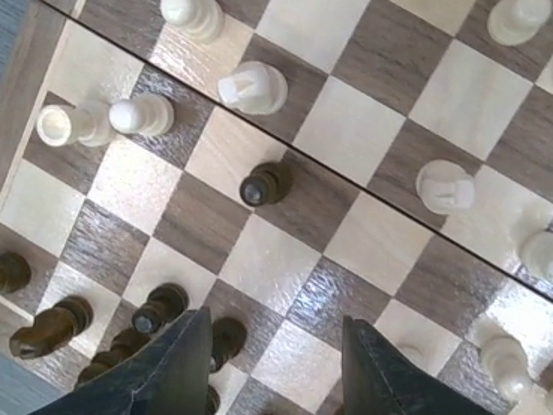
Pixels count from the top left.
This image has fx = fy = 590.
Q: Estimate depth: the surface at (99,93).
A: 22.5 centimeters
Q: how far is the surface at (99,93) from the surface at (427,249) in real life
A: 13.4 centimeters
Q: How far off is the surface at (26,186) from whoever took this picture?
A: 23.8 centimeters
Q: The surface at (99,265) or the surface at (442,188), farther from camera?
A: the surface at (99,265)
